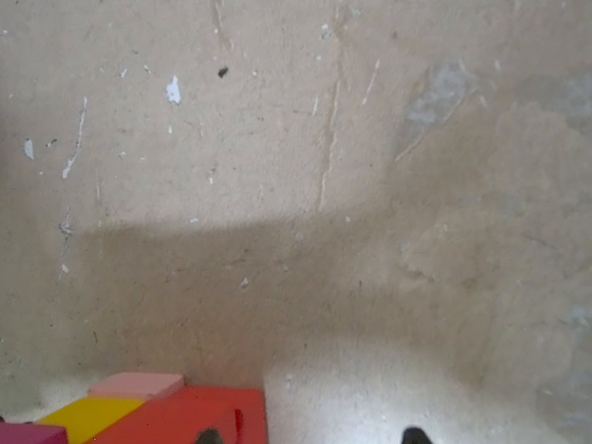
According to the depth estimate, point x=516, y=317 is 11cm from the camera.
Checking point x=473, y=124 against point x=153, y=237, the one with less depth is point x=473, y=124.
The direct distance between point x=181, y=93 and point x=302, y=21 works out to 5cm.
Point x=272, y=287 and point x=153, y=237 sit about 5cm from each other.
